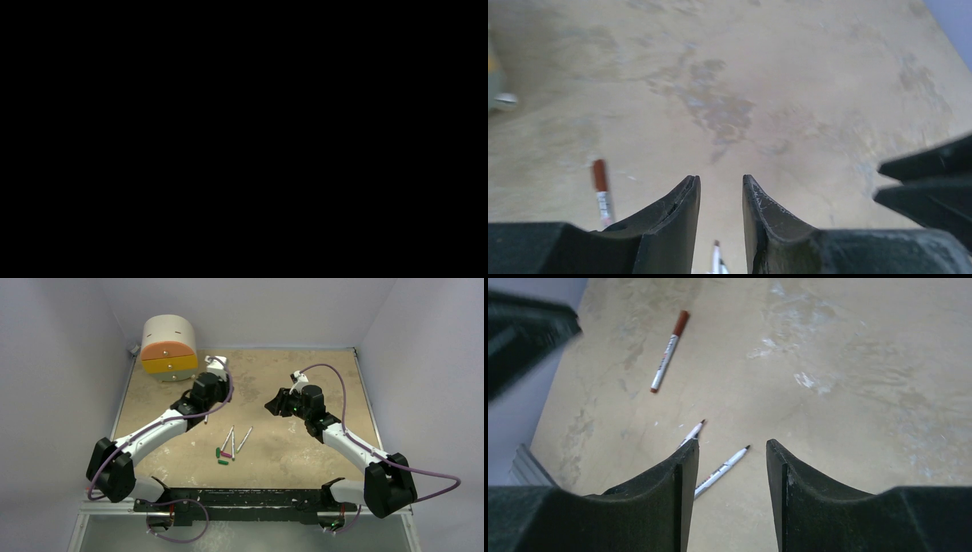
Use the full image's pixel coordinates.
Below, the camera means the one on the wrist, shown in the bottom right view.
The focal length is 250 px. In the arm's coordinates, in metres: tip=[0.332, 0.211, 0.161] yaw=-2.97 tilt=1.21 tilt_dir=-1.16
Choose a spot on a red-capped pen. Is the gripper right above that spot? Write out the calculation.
Red-capped pen: at (669, 350)
Spot straight below the gripper: (803, 460)
Gap right in the image ~ -0.199 m
Gap up in the image ~ 0.183 m
Image right, in the arm's axes = (cos(yaw), sin(yaw)) = (cos(-2.97), sin(-2.97)) = (-0.985, -0.171)
Image up, in the arm's axes = (-sin(yaw), cos(yaw)) = (0.171, -0.985)
Move = gap right * image right + gap up * image up = -0.199 * (-0.985, -0.171) + 0.183 * (0.171, -0.985) = (0.227, -0.146) m
Goal = tip + move = (0.332, 0.211) + (0.227, -0.146) = (0.559, 0.065) m
Length of the move = sqrt(0.227**2 + (-0.146)**2) = 0.270 m
Lined up (within 0.02 m)? 0.270 >= 0.02, so no
